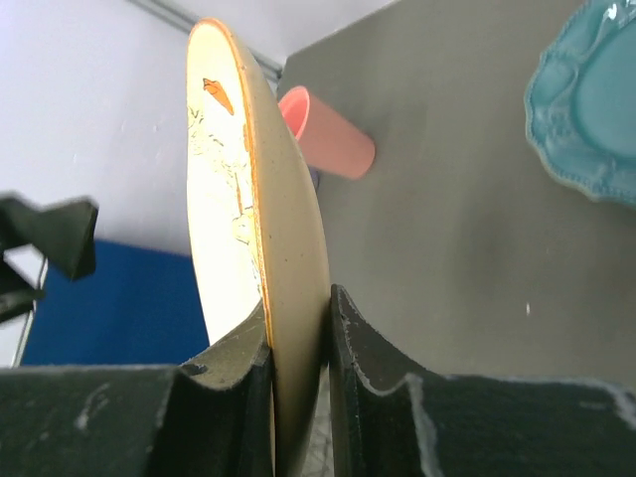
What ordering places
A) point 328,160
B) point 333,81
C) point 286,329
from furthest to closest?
point 333,81
point 328,160
point 286,329

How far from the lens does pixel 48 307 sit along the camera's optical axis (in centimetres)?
50.6

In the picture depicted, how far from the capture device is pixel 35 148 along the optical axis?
65.0 centimetres

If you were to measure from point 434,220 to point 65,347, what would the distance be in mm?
513

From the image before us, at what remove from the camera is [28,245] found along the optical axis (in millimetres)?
309

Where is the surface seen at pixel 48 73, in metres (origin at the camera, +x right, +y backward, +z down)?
(-0.454, -0.648, -0.284)

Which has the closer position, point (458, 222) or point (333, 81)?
point (458, 222)

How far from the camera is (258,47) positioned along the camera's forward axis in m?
0.812

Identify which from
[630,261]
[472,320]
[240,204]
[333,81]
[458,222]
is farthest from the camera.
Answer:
[333,81]

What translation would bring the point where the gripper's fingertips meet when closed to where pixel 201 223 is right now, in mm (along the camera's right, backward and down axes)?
(-72, -103, -32)

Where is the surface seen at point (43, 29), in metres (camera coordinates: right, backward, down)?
(-0.455, -0.638, -0.352)

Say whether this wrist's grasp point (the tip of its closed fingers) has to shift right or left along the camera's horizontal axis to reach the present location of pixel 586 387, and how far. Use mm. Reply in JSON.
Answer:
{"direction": "right", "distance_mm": 27}

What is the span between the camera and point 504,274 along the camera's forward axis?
0.352m

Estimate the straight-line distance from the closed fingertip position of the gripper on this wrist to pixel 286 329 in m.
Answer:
0.051

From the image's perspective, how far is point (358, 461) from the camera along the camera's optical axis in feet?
0.198

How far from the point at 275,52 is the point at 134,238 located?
47.7 centimetres

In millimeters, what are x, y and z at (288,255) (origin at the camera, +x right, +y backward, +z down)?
(-8, -103, 4)

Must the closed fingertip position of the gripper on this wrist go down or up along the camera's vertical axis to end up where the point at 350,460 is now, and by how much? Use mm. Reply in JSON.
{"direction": "down", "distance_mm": 17}

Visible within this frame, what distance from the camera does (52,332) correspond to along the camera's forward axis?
51.4cm

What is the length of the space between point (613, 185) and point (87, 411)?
348 mm

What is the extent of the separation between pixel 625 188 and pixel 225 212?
0.919 feet

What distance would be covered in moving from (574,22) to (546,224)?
0.175 m

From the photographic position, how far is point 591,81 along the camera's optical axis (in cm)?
32.3

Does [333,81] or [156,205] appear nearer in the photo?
[333,81]

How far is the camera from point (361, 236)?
1.687 ft

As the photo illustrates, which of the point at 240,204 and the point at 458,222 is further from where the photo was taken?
the point at 458,222

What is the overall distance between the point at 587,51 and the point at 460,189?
156 millimetres
